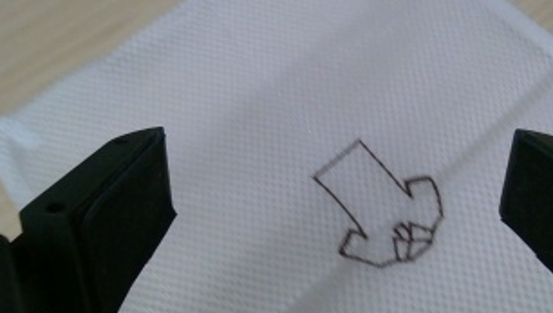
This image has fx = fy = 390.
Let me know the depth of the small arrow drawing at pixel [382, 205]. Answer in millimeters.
Its depth is about 208 millimeters.
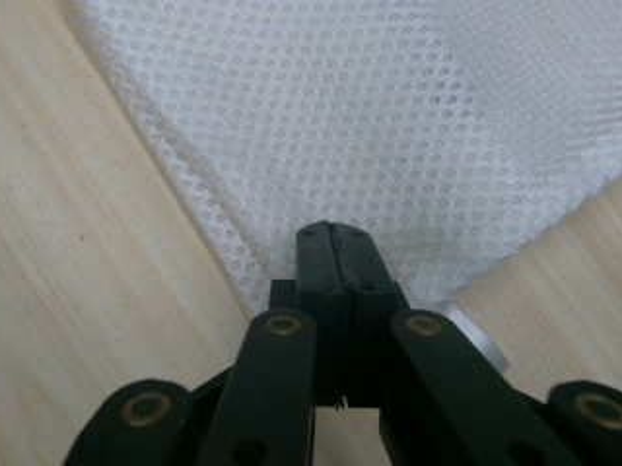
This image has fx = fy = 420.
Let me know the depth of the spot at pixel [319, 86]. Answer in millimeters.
Its depth is about 113 millimeters.
